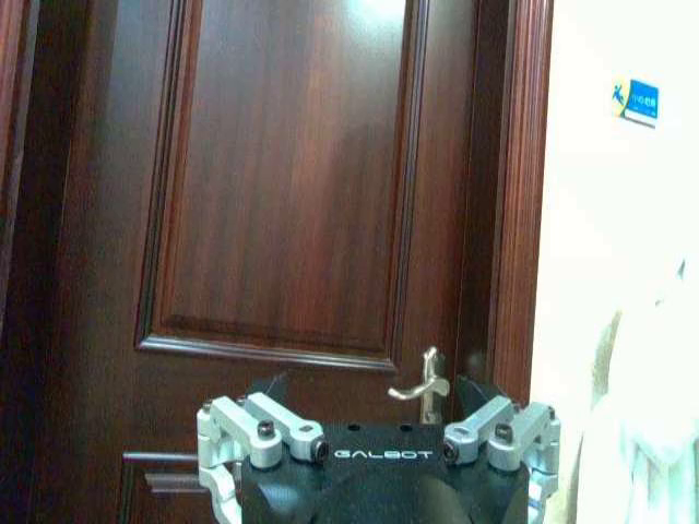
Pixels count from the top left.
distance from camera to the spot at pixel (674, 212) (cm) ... 71.0
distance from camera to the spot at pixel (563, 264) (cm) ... 64.1
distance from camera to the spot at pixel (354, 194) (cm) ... 65.4
